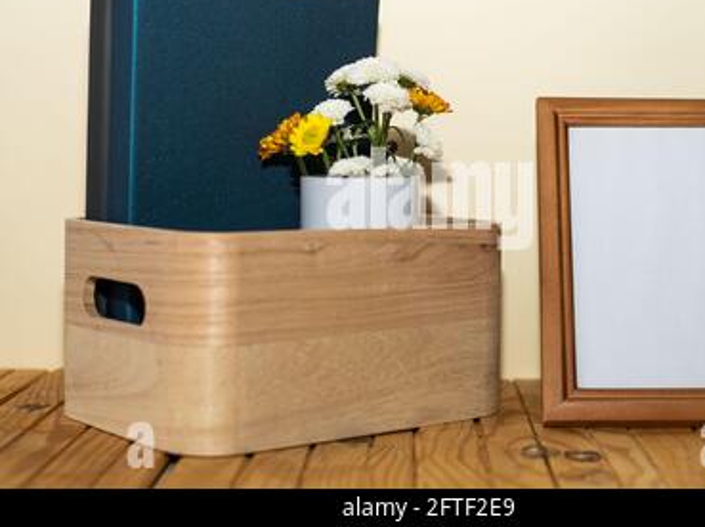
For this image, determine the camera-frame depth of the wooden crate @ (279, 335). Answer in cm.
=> about 113.9 centimetres
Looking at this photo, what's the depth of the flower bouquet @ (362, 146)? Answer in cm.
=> about 130.4 centimetres
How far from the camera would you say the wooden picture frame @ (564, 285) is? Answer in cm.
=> about 123.2 centimetres
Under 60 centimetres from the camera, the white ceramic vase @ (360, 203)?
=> no
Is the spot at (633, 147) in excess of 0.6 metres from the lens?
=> yes
